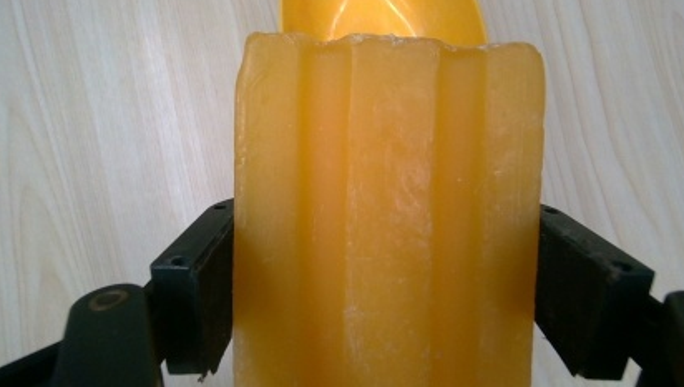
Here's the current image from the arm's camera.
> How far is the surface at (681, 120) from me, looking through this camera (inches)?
Around 7.6 in.
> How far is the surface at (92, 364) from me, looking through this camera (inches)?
Around 1.9 in.
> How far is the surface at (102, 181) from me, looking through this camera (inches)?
Around 7.1 in.
